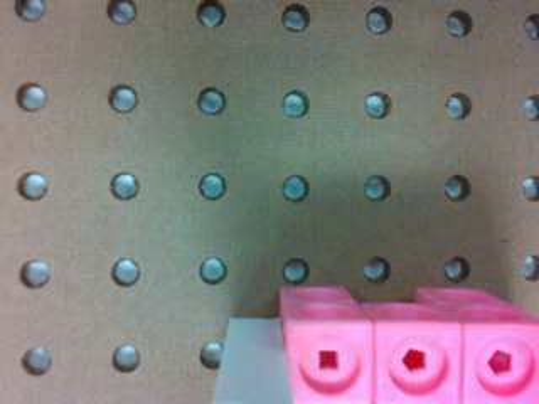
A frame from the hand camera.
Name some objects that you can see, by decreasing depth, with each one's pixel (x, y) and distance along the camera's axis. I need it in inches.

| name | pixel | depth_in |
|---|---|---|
| pink plastic cube | [423, 295] | 6.0 |
| pink plastic cube | [501, 344] | 4.8 |
| pink plastic cube | [418, 347] | 4.8 |
| pink plastic cube | [327, 335] | 4.8 |

